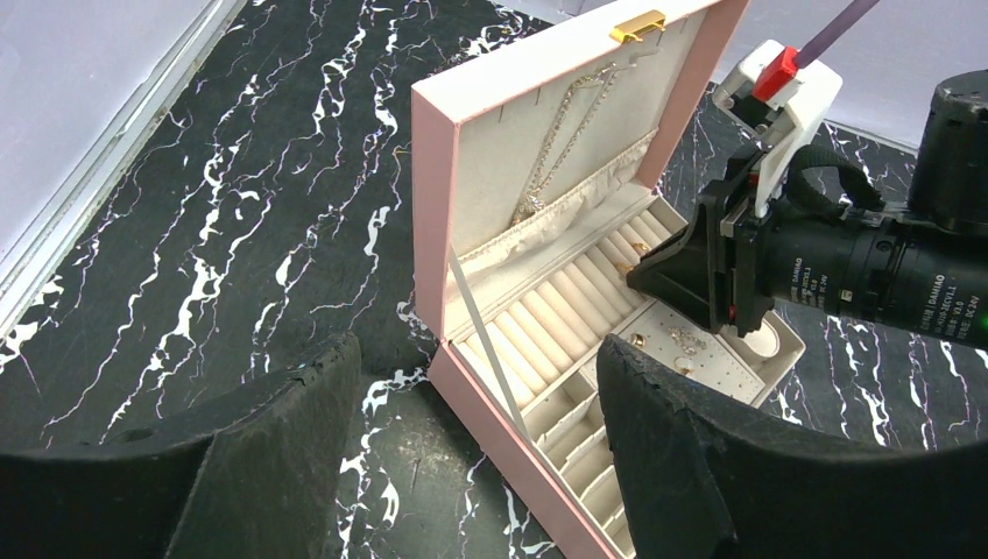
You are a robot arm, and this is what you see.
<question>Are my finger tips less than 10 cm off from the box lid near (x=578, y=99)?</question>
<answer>no</answer>
